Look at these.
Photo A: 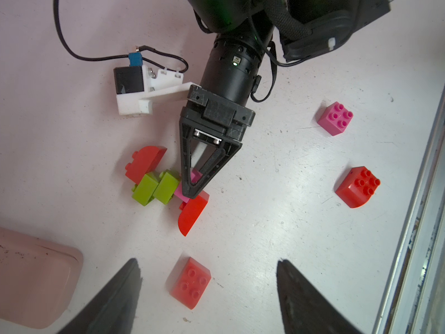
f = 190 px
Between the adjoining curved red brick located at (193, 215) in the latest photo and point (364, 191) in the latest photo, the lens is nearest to the adjoining curved red brick located at (193, 215) in the latest photo.
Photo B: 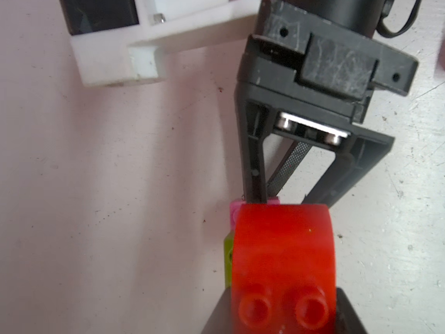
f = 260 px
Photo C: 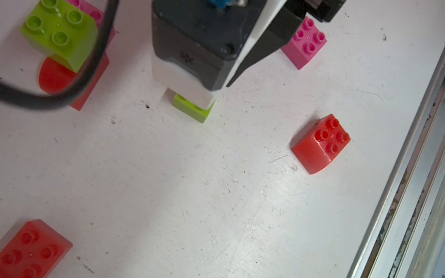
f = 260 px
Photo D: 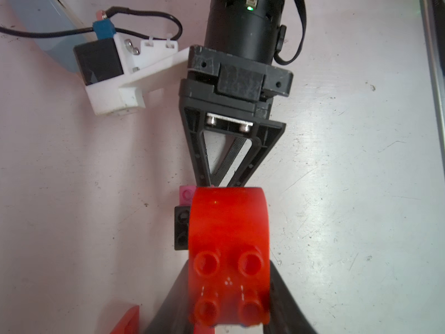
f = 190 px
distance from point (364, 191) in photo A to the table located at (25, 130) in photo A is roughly 46.3 centimeters
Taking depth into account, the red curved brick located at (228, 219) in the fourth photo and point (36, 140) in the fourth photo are 25.8 centimeters apart.
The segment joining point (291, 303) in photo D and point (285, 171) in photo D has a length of 16.0 centimeters.
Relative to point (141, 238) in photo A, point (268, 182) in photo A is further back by 3.9 centimeters.
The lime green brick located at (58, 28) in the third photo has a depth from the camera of 17.4 centimeters.
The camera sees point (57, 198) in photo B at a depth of 23.1 centimeters.
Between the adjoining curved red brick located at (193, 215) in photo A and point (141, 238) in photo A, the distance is 7.4 centimeters.
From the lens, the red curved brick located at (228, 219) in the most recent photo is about 7.2 centimeters away.
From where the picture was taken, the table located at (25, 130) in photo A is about 22.3 centimeters away.
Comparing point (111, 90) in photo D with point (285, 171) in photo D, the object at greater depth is point (285, 171) in photo D.
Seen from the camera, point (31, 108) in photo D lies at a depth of 21.6 centimeters.
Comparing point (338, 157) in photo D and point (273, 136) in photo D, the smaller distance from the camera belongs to point (273, 136) in photo D.
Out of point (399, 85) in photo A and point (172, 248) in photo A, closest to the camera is point (172, 248) in photo A.
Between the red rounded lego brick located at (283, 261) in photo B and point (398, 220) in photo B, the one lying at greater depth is point (398, 220) in photo B.
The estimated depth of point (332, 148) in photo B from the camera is 10.7 centimeters.
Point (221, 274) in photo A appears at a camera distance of 24.6 centimeters.
